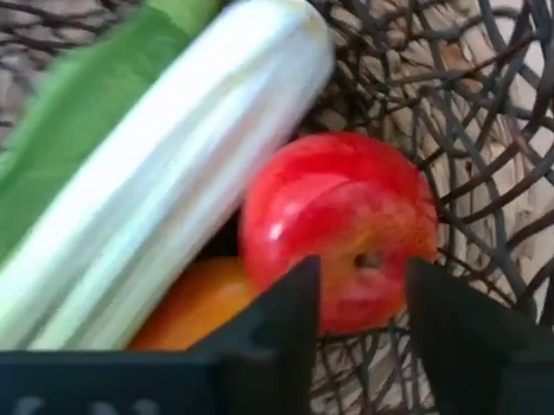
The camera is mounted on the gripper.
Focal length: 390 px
Question: how far left-right is the green pod at 53,129 relative to the hand
Report lengths in m. Positive means right.
Answer: -0.122

Question: Need depth of the green pod at 53,129 from the camera. Report lengths in m.
Answer: 0.154

Question: I want to touch the pale celery stalk at 150,191. How should I move, in my own frame (m)? Count right and down and forward as positive.
Answer: [-0.080, -0.010, 0.044]

Question: What lateral offset do the fingertips have to make up to be aligned with the red tomato at 338,229 (m)? Count right as positive.
Answer: -0.007

Question: How much higher or lower than the tool line is the green pod at 53,129, as seen by the wrist camera (m)? Use signs: + is down.
Answer: -0.032

Question: How far ahead of the fingertips, along the gripper's axis, is the red tomato at 338,229 (m)?
Answer: 0.035

